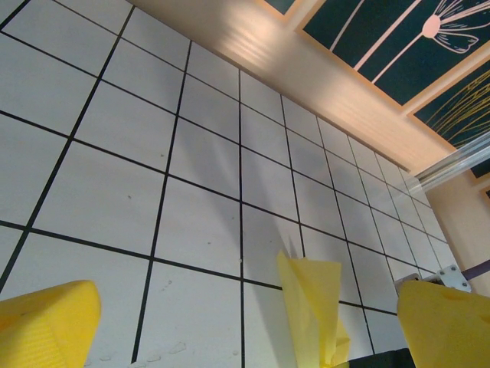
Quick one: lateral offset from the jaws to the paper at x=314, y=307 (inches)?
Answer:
2.7 to the right
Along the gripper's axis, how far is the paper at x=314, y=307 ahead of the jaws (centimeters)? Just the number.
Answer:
14.9
